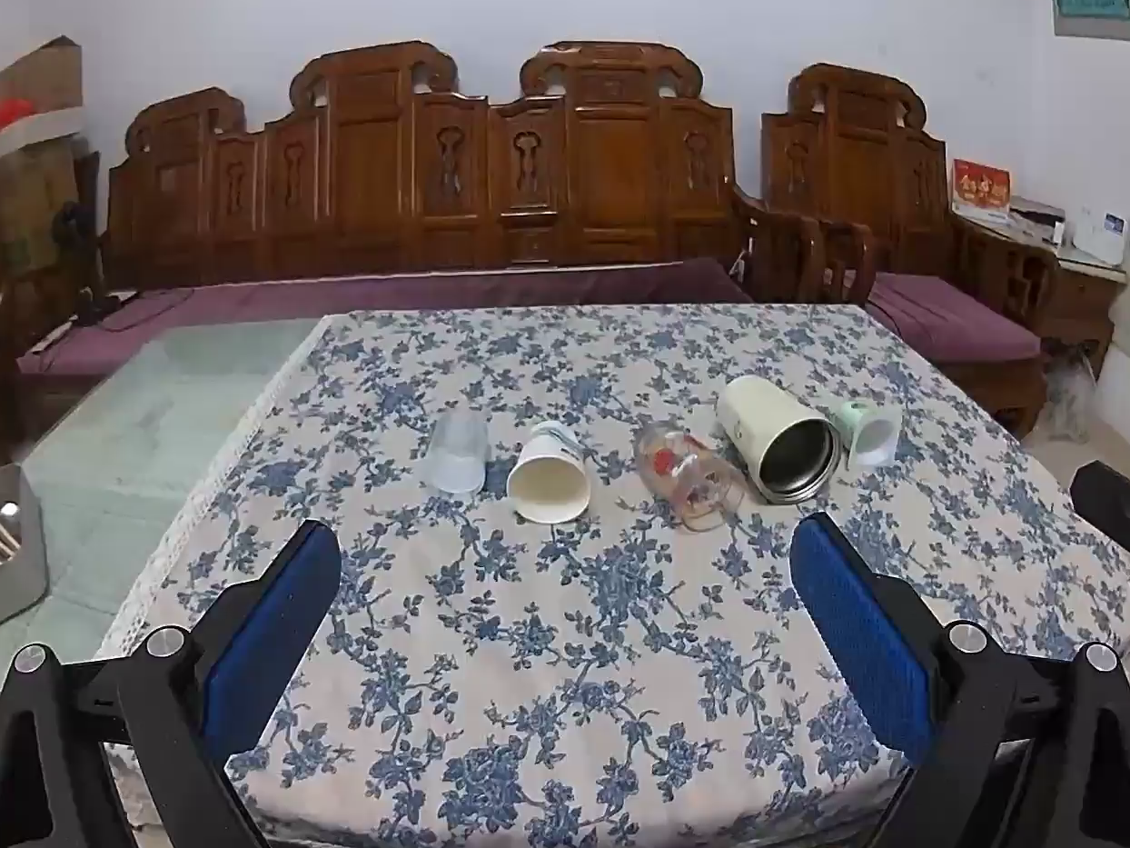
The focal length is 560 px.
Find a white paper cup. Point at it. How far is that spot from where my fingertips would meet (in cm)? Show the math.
Where the fingertips would meet: pixel (565, 510), depth ≈ 13.1 cm
White paper cup: pixel (550, 481), depth ≈ 46.5 cm
Forward = object depth - fingertip depth = 46.5 - 13.1 = 33.4 cm
Right of the fingertips ≈ -1.3 cm
Down from the fingertips ≈ 6.3 cm
Straight-line distance = sqrt(forward^2 + right^2 + down^2) = sqrt(33.4^2 + (-1.3)^2 + 6.3^2) = 34.0 cm
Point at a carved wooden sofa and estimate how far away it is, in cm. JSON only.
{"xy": [475, 183], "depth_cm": 149.4}
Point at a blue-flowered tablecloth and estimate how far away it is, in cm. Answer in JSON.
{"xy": [567, 619], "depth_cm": 38.0}
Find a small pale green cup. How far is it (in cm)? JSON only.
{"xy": [871, 429], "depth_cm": 51.8}
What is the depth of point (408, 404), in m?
0.659
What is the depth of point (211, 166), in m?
1.440
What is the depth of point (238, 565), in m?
0.403
